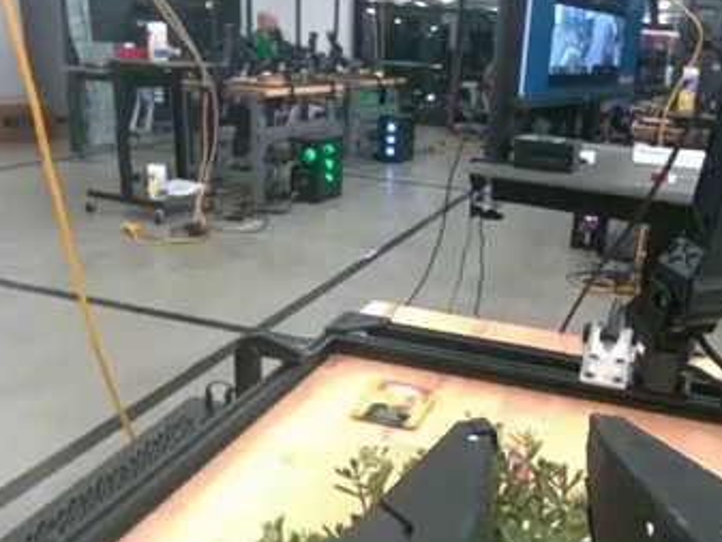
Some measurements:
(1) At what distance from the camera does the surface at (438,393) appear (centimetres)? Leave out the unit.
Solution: 71.5
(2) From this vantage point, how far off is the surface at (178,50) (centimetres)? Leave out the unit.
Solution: 467.2
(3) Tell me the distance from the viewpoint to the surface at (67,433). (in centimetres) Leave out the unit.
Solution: 227.4
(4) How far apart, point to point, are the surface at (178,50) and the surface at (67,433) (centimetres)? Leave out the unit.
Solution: 306.2
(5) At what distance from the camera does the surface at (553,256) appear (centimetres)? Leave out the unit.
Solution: 414.8
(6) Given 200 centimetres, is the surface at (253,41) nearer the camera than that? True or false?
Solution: False.
